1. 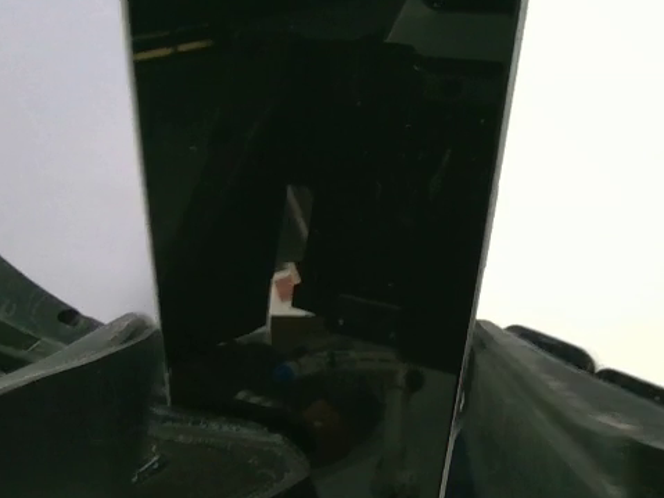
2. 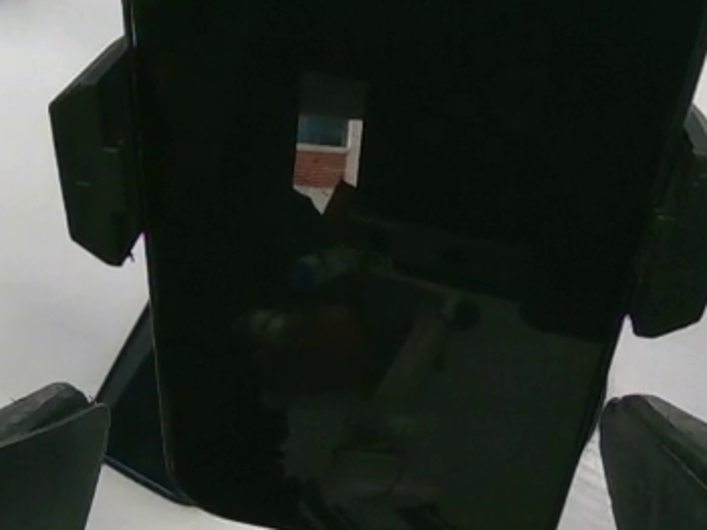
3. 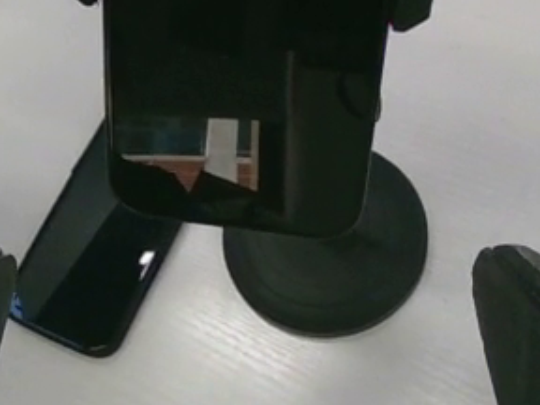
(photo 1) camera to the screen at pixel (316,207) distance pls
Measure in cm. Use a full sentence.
Seen from the camera, the screen at pixel (316,207) lies at a depth of 12.0 centimetres.
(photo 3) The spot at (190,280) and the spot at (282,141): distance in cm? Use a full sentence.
Taking depth into account, the spot at (190,280) and the spot at (282,141) are 25.8 centimetres apart.
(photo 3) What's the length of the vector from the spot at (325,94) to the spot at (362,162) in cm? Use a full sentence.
distance from the spot at (325,94) to the spot at (362,162) is roughly 2.2 centimetres
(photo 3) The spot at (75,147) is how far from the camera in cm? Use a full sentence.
By my estimate, the spot at (75,147) is 50.4 centimetres from the camera.
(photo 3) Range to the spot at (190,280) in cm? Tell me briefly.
The spot at (190,280) is at a depth of 45.8 centimetres.
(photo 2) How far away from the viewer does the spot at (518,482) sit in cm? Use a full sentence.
Relative to the camera, the spot at (518,482) sits at a depth of 13.8 centimetres.
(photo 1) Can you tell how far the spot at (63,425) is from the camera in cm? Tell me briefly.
The depth of the spot at (63,425) is 10.0 centimetres.
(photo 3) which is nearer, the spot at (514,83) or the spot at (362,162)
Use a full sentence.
Looking at the spot at (514,83) and the spot at (362,162), the camera sits closer to the spot at (362,162).
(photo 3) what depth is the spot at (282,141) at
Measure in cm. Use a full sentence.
The camera is separated from the spot at (282,141) by 21.2 centimetres.
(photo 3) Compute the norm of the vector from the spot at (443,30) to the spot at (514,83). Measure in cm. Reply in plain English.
Straight-line distance, the spot at (443,30) to the spot at (514,83): 5.6 centimetres.
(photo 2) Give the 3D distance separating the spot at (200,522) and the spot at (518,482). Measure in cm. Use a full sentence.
Taking depth into account, the spot at (200,522) and the spot at (518,482) are 28.1 centimetres apart.
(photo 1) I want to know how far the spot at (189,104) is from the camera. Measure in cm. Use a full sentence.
The distance from the camera to the spot at (189,104) is 11.6 centimetres.
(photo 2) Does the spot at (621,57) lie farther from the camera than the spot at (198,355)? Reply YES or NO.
NO
